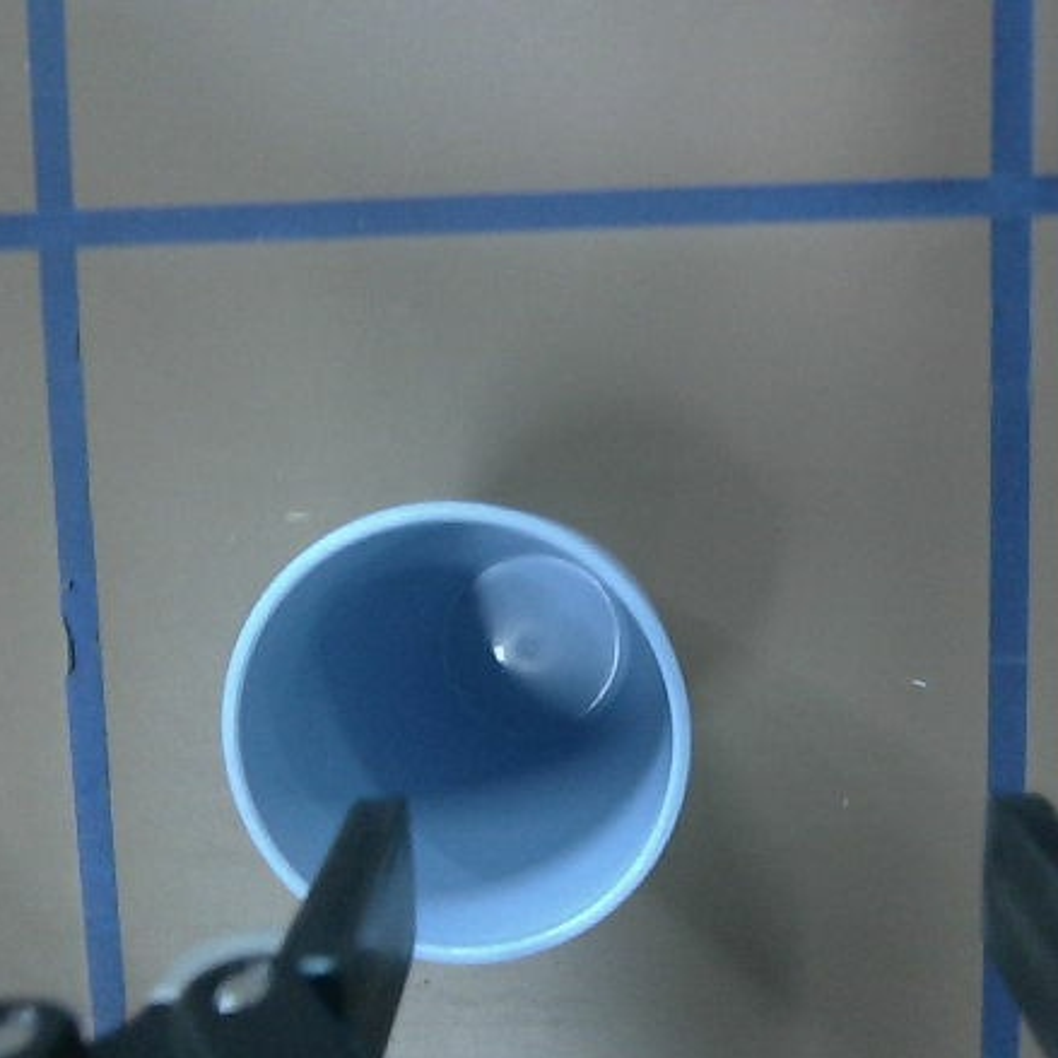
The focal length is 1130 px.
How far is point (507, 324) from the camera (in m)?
0.28
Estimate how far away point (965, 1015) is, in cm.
29.2
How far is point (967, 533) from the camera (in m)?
0.28
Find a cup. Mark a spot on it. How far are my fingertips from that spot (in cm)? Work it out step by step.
Where the fingertips would meet: pixel (698, 848), depth ≈ 15.9 cm
Cup: pixel (456, 656), depth ≈ 28.9 cm
Ahead = object depth − fingertip depth = 28.9 − 15.9 = 13.0 cm
Right of the fingertips ≈ -5.3 cm
Down from the fingertips ≈ -1.8 cm
Straight-line distance = √(ahead² + right² + down²) = √(13.0² + (-5.3)² + (-1.8)²) = 14.2 cm
